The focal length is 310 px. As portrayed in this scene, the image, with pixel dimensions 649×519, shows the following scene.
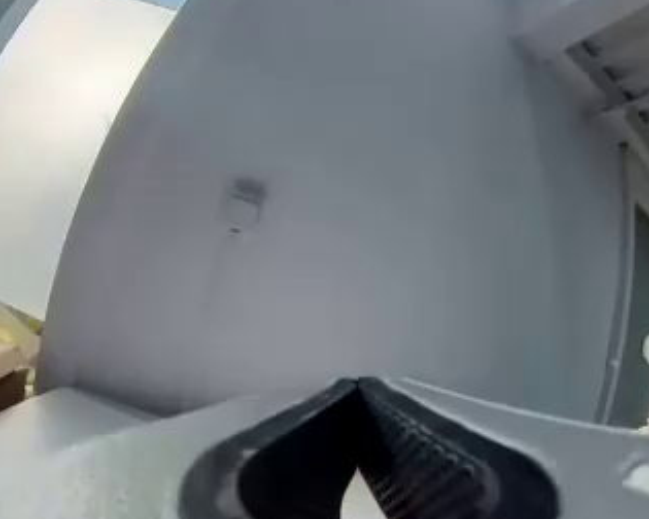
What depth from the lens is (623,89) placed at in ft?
3.854

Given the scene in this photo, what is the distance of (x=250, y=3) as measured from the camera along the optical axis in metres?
0.711

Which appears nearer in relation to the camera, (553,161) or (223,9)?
(223,9)

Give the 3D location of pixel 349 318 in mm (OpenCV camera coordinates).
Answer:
(64, 156, 819)

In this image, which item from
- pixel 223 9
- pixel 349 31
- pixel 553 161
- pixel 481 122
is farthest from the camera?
pixel 553 161

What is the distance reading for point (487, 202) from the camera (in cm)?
96.4

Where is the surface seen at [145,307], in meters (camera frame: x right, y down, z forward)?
(-0.409, 0.115, 0.671)

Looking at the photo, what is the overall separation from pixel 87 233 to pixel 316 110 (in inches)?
25.28

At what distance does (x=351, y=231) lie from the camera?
2.691 feet

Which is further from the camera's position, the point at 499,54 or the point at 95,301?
the point at 499,54

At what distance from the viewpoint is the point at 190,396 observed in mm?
695

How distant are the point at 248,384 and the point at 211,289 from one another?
24.7 centimetres

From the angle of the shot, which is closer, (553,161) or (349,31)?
(349,31)

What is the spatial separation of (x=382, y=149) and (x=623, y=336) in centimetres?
173.4

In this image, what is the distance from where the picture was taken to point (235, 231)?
735 mm

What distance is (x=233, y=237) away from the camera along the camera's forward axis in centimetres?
73.4

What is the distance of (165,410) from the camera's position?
0.673 metres

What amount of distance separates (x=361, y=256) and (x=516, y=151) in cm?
77.3

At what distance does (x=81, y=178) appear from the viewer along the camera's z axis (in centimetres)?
84.4

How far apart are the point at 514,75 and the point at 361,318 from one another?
1169 mm

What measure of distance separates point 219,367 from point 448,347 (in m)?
0.663

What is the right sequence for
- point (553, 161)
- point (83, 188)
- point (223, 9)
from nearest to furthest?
point (83, 188) → point (223, 9) → point (553, 161)

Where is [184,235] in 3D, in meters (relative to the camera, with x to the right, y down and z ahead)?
(-0.327, -0.051, 0.699)
